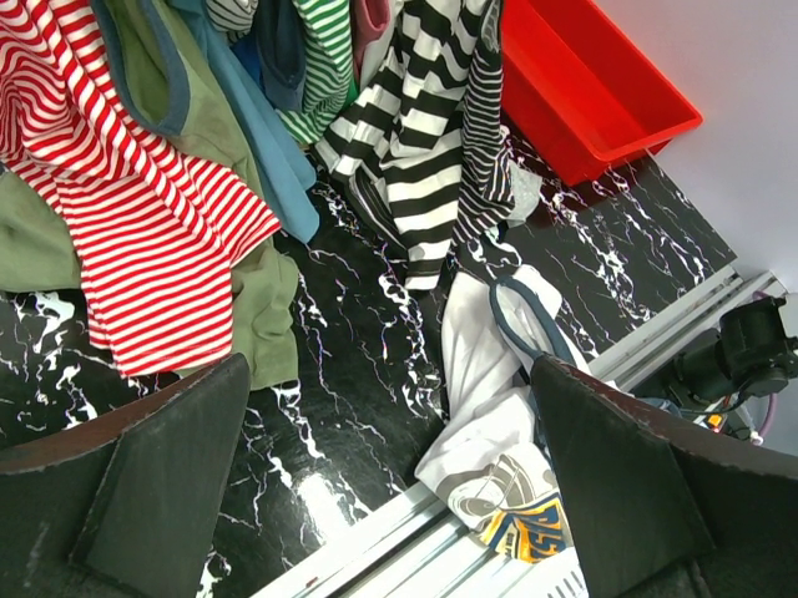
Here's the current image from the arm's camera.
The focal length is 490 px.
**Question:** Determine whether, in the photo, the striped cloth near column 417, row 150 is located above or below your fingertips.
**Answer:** The striped cloth near column 417, row 150 appears above the fingertips in the photo.

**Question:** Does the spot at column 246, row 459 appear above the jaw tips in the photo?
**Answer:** No.

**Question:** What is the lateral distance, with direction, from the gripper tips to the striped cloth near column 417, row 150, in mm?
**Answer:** The side offset from the fingertips to the striped cloth near column 417, row 150 works out to 17 mm to the right.

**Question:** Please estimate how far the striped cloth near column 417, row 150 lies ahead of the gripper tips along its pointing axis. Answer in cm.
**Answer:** The approach depth from the fingertips to the striped cloth near column 417, row 150 is about 37.6 cm.

